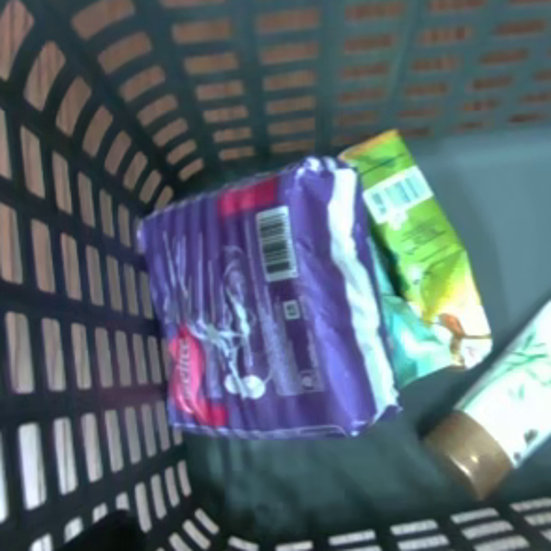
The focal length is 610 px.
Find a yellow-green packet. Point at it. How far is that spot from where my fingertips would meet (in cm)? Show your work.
Where the fingertips would meet: pixel (340, 545), depth ~ 9.5 cm
Yellow-green packet: pixel (413, 231), depth ~ 33.3 cm
Forward = object depth - fingertip depth = 33.3 - 9.5 = 23.8 cm
Right of the fingertips ~ 3.7 cm
Down from the fingertips ~ -8.8 cm
Distance = sqrt(forward**2 + right**2 + down**2) = sqrt(23.8**2 + 3.7**2 + (-8.8)**2) = 25.6 cm
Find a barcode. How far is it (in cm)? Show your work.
Pixel: (276, 242)
Edge pixels: (271, 210), (282, 280)
Size in pixels = sqrt((282 - 271)**2 + (280 - 210)**2) = 71 px
Physical size ~ 3.3 cm
Distance = focal length * physical size / size in pixels = 610 * 3.3 / 71 = 28.4 cm
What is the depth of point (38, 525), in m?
0.186
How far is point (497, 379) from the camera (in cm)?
35.5
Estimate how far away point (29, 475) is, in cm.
18.5
